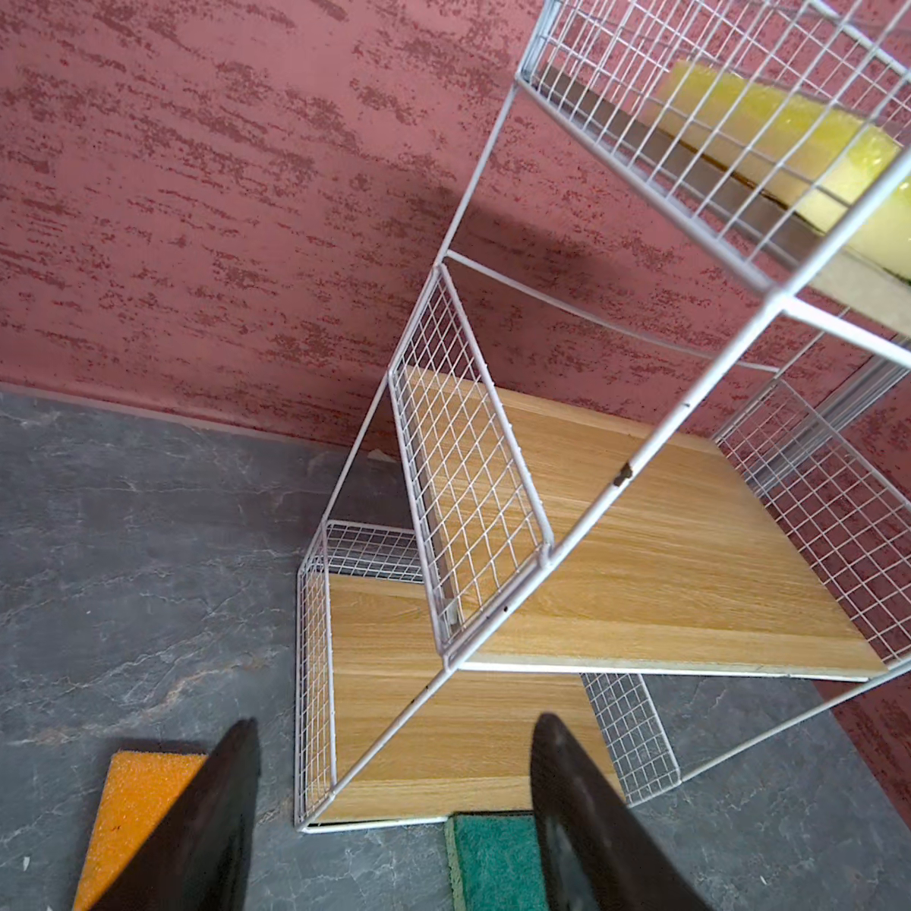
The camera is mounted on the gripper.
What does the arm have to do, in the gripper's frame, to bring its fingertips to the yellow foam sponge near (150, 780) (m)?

To get to the yellow foam sponge near (150, 780): 0.155 m left, 0.237 m down and 0.147 m forward.

